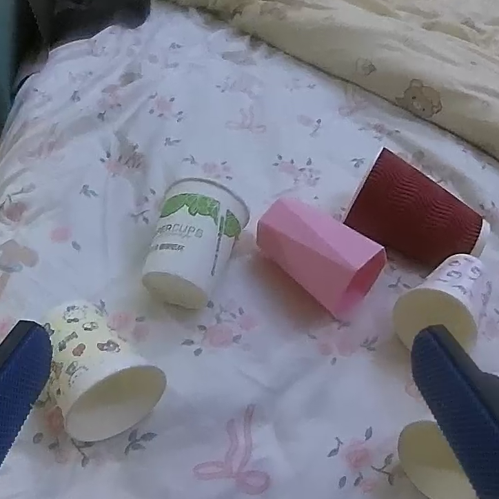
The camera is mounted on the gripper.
Planning a pinch grasp on the green-print white cup near column 202, row 218: how wide is it? (Unit: centimetres) Use a full sentence.
Answer:
To fit around the green-print white cup near column 202, row 218, the fingers should spread 5.8 cm.
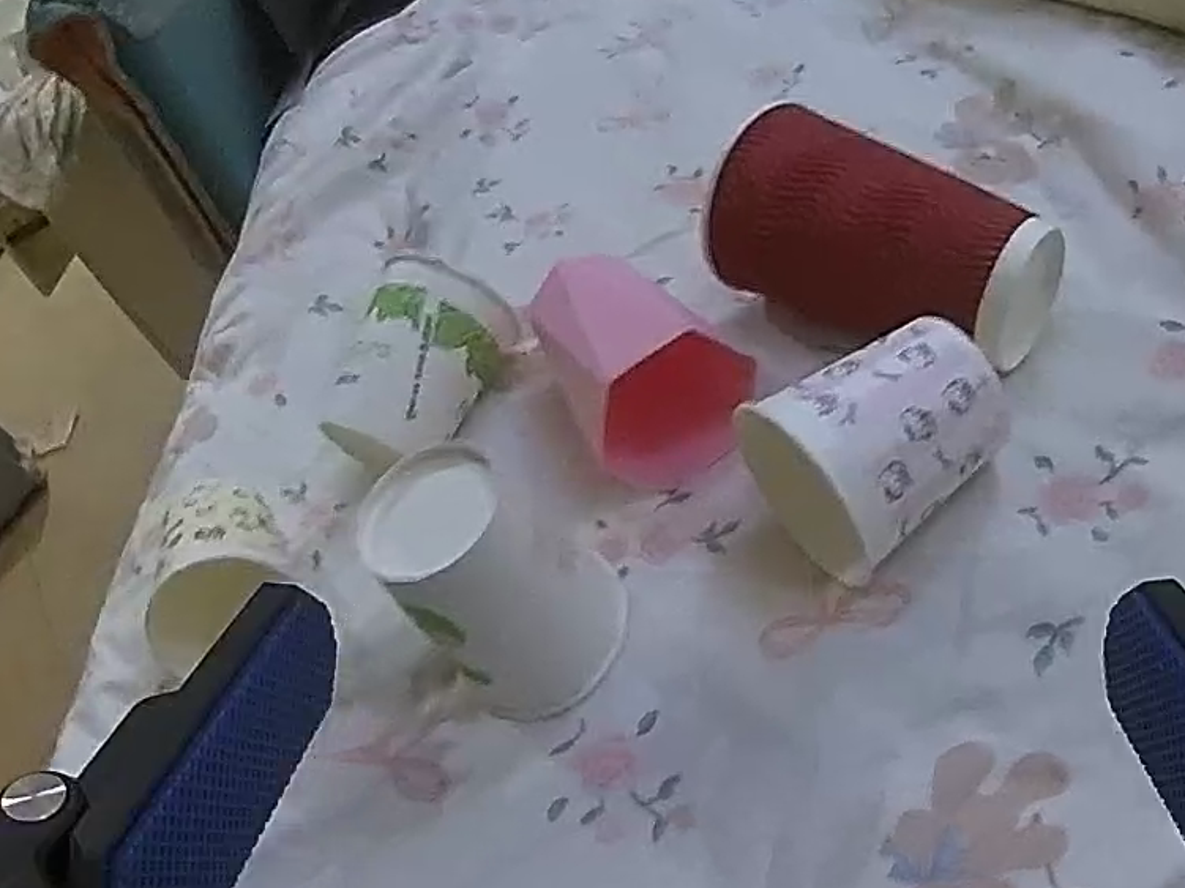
Planning a pinch grasp on the dark red ribbed cup: how wide is it? (Unit: centimetres) Use a full sentence.
Answer:
To fit around the dark red ribbed cup, the fingers should spread 7.3 cm.
